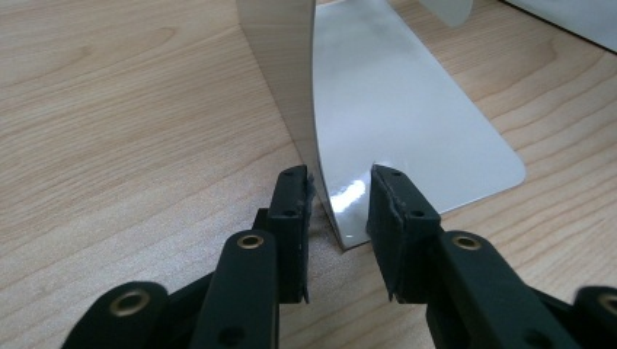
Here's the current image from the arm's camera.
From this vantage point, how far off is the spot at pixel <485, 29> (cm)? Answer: About 17.8 centimeters
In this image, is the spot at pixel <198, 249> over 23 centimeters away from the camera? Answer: No
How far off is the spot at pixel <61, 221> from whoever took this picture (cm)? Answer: About 10.8 centimeters
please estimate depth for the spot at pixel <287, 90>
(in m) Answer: About 0.112 meters
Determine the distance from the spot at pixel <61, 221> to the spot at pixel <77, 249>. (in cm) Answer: About 1.3 centimeters
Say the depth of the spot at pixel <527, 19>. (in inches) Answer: About 7.3 inches
